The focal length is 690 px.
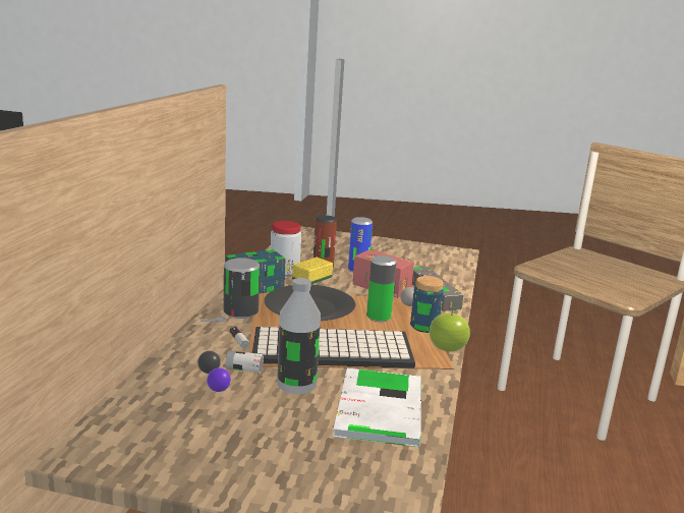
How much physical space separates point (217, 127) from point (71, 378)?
858mm

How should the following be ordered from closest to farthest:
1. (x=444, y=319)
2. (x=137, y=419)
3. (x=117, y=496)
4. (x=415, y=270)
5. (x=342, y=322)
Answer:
(x=117, y=496) < (x=137, y=419) < (x=444, y=319) < (x=342, y=322) < (x=415, y=270)

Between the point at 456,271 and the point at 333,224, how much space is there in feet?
1.164

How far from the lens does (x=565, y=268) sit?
233.9 cm

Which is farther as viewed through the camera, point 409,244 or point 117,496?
point 409,244

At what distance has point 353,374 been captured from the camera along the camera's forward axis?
122.4 cm

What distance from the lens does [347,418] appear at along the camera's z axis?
108.8 centimetres

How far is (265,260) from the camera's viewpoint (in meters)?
1.557

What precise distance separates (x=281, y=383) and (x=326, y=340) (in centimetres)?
17.5

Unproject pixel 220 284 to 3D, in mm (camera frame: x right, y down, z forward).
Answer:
(-383, 88, 2177)

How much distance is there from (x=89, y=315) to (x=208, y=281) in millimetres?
635

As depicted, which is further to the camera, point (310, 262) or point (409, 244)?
point (409, 244)

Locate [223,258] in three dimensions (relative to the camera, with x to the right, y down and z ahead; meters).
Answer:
(-0.372, 0.005, 2.172)

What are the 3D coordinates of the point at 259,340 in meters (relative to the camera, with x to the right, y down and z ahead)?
(-0.157, 0.159, 1.312)

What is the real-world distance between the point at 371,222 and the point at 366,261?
0.420 feet

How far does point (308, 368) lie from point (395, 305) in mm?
432

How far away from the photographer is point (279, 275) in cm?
158.5

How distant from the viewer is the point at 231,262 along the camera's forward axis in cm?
143.5

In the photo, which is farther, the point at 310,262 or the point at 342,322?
the point at 310,262

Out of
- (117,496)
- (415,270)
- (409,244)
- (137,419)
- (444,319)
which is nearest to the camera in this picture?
(117,496)

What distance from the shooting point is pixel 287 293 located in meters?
1.551

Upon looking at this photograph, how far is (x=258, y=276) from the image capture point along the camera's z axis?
1429mm

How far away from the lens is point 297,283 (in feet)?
3.716
